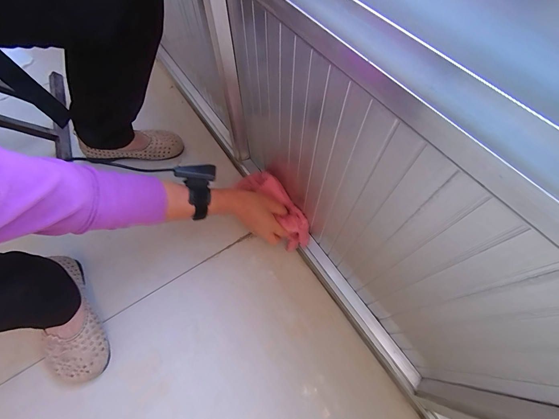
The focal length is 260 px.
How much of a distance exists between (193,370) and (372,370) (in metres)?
0.32

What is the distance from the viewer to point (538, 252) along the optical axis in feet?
0.56

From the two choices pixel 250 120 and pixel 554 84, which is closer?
pixel 554 84

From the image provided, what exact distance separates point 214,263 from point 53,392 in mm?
345

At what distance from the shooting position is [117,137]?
0.64m

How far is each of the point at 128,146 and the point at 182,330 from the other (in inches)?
18.18

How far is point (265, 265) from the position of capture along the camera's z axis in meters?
0.56

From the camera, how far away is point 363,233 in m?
0.35

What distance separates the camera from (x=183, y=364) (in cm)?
46.7

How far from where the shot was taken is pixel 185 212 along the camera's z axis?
420 millimetres

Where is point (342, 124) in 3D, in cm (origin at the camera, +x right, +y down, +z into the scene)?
(6.5, -8.8, 26.8)

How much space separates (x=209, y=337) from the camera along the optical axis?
0.49 metres

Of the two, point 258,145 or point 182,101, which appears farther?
point 182,101

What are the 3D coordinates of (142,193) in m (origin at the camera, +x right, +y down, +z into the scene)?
(-0.198, -0.023, 0.377)

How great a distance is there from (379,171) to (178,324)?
0.46 meters

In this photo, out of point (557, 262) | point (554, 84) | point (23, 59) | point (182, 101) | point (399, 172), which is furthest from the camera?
point (182, 101)

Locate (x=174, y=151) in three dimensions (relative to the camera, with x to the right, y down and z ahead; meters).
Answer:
(-0.274, -0.151, 0.677)

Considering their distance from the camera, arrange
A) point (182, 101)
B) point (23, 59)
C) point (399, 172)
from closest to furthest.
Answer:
point (399, 172), point (23, 59), point (182, 101)

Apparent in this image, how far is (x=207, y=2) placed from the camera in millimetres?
349

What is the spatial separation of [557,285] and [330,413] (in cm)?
40.8

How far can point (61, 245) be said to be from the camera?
0.53 metres

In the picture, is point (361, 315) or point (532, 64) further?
point (361, 315)

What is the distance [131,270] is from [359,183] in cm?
48.0
